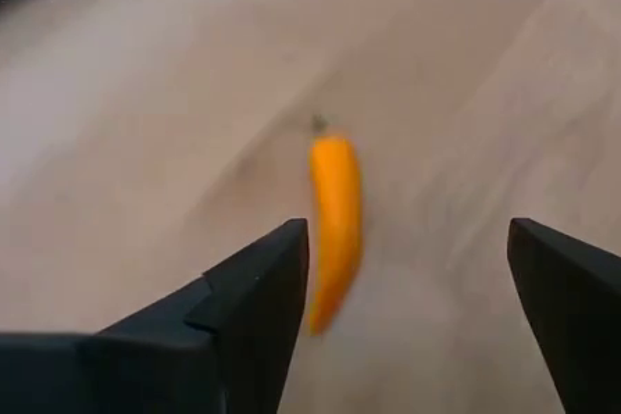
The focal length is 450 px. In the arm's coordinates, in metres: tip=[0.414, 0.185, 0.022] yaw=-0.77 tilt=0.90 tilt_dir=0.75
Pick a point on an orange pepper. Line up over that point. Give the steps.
Orange pepper: pixel (334, 231)
Spot straight below the gripper: (401, 272)
Offset right in the image ≈ -0.019 m
Offset up in the image ≈ 0.008 m
Image right, in the arm's axes = (cos(yaw), sin(yaw)) = (cos(-0.77), sin(-0.77)) = (0.718, -0.696)
Image up, in the arm's axes = (-sin(yaw), cos(yaw)) = (0.696, 0.718)
Move = offset right * image right + offset up * image up = -0.019 * (0.718, -0.696) + 0.008 * (0.696, 0.718) = (-0.008, 0.019) m
Target = tip + move = (0.414, 0.185) + (-0.008, 0.019) = (0.406, 0.204) m
Distance to move = sqrt((-0.008)^2 + 0.019^2) = 0.021 m
Lined up to begin with (within 0.02 m)? 0.021 >= 0.02, so no
